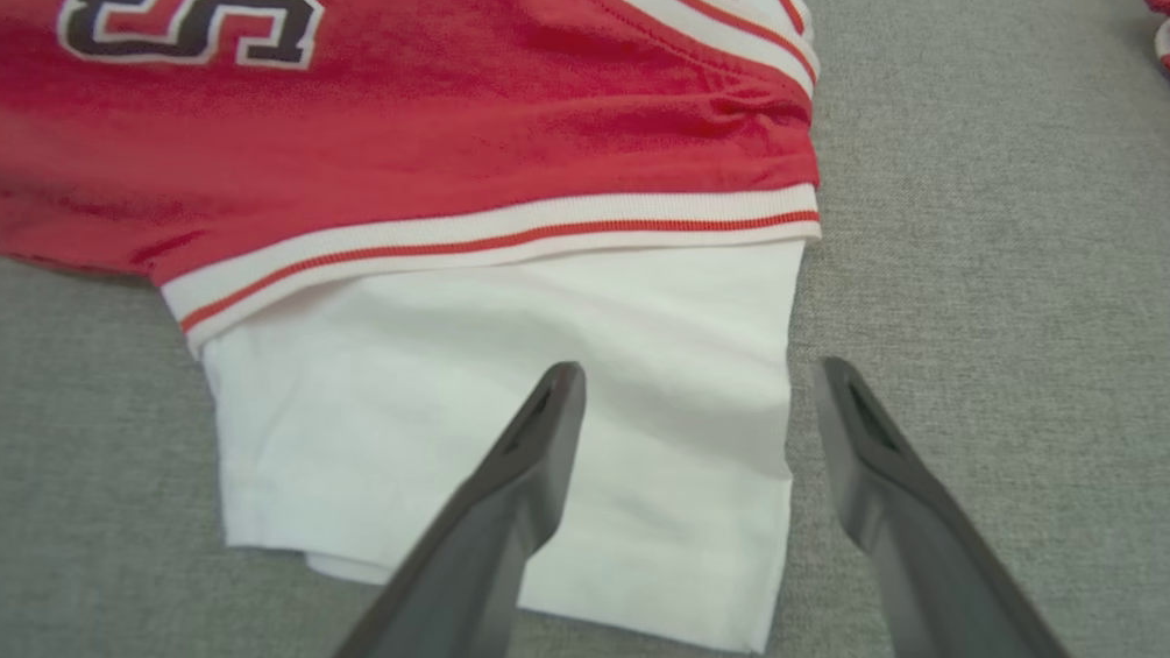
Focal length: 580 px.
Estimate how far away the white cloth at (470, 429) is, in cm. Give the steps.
Actual size ~ 12.7 cm
Opposite edges: (217, 416), (783, 446)
Size in the image = sqrt((783 - 217)**2 + (446 - 416)**2) = 567 px
Distance = focal length * actual size / size in the image = 580 * 12.7 / 567 = 13.0 cm
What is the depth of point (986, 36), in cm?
22.0
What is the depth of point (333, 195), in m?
0.15
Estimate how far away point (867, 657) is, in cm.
11.9
